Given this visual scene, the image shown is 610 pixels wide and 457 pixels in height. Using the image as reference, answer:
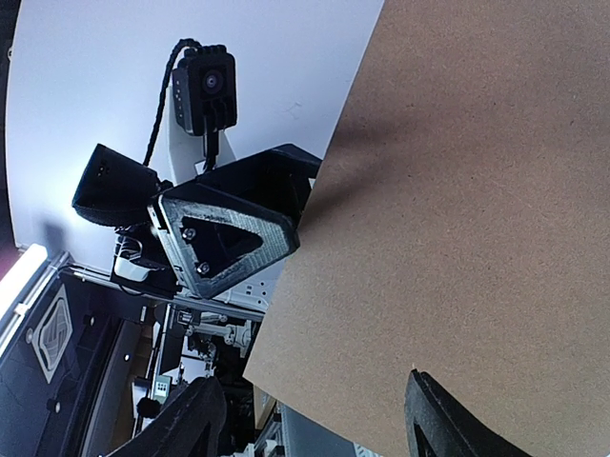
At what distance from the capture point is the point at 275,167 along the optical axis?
217 millimetres

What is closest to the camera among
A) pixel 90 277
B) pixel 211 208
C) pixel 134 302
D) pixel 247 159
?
pixel 211 208

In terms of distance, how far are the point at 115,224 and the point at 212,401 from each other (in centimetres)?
19.1

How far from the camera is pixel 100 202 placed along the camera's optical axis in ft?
0.689

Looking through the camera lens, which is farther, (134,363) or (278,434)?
(134,363)

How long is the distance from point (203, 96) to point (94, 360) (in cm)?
550.8

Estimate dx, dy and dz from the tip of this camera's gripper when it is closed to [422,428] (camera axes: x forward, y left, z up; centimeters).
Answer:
(-1.4, -3.3, -0.8)

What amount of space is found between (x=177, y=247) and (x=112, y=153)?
0.117 m

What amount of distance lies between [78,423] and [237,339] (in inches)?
148.13

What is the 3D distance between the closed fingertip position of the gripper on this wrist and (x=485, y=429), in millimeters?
54

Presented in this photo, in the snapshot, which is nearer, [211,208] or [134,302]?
[211,208]

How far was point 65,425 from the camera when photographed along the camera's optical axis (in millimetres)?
2812

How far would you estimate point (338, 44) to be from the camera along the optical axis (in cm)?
60.2

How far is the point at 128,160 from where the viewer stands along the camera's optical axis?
228 mm

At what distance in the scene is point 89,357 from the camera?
4.030m

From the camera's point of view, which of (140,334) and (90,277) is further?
(140,334)

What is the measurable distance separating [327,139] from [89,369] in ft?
16.918

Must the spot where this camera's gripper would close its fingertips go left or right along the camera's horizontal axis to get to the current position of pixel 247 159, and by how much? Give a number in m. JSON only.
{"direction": "left", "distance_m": 0.040}

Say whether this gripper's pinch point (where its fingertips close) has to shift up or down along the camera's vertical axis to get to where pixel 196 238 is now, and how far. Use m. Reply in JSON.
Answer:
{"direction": "up", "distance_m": 0.046}

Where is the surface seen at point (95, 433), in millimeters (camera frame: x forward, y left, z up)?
(3082, 2816, -2763)

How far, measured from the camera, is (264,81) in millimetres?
625

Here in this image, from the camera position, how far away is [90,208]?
0.683 feet

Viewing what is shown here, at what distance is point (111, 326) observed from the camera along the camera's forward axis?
4756 millimetres

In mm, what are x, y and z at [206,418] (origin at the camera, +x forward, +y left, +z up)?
(83, 30, -58)

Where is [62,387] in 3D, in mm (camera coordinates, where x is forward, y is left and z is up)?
(3063, 3216, -2123)

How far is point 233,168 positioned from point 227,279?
73 mm

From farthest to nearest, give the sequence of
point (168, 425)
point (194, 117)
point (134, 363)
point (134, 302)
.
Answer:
point (134, 363)
point (134, 302)
point (194, 117)
point (168, 425)
